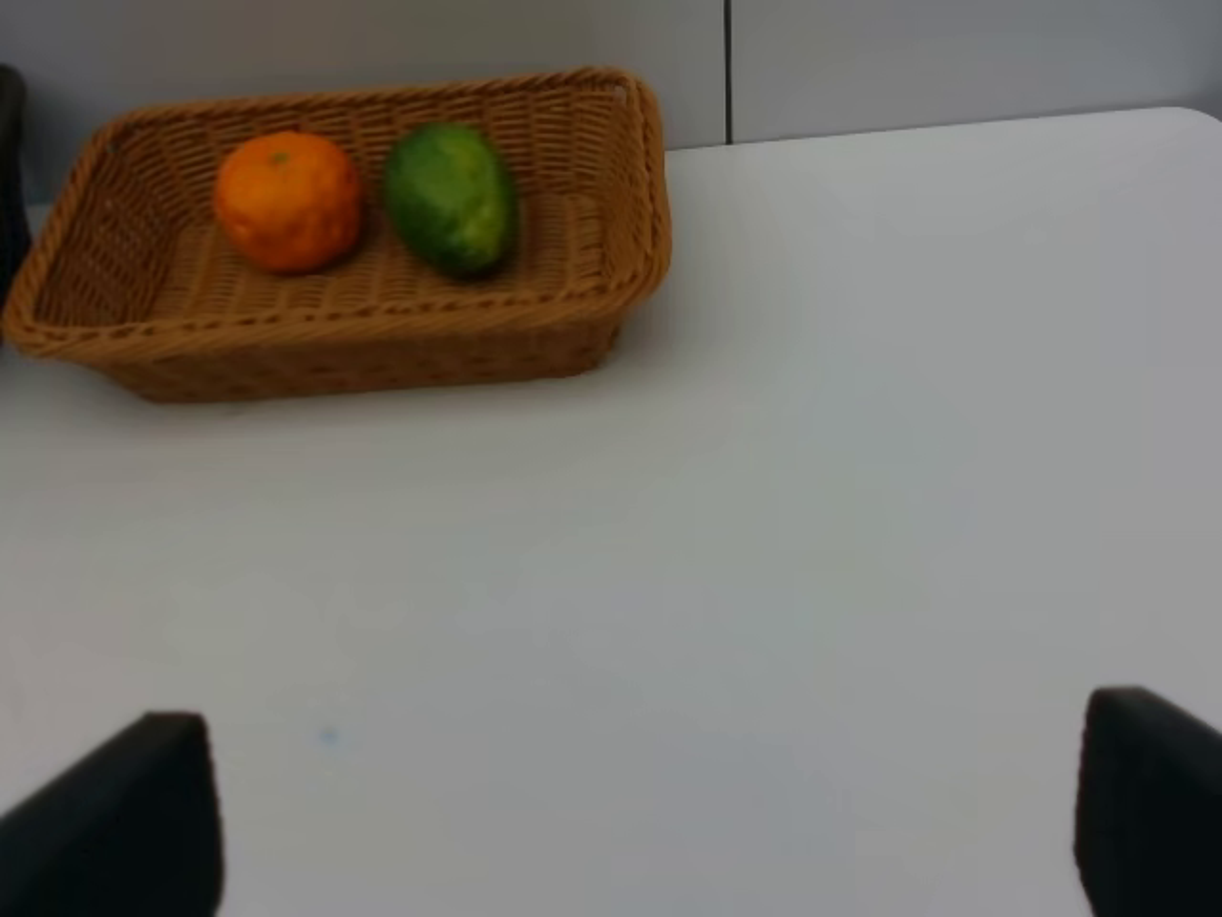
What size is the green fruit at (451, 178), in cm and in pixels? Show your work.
Actual size ≈ 7.6 cm
Edges: (451, 125), (451, 276)
Size in the image = 276 - 125 = 151 px
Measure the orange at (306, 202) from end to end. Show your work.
Actual size ≈ 7.2 cm
Edges: (214, 202), (361, 202)
Size in the image = 361 - 214 = 147 px
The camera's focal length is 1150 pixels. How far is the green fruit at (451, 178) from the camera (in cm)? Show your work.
Depth = focal length × actual size / size in the image = 1150 × 7.6 / 151 = 57.9 cm
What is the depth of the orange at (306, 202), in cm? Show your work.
Depth = focal length × actual size / size in the image = 1150 × 7.2 / 147 = 56.3 cm
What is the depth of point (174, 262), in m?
0.624
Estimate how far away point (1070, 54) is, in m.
0.633
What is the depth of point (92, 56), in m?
0.613
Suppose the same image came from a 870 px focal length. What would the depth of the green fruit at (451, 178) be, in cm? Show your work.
Depth = focal length × actual size / size in the image = 870 × 7.6 / 151 = 43.8 cm
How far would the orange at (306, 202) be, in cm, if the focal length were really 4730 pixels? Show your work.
Depth = focal length × actual size / size in the image = 4730 × 7.2 / 147 = 231.7 cm
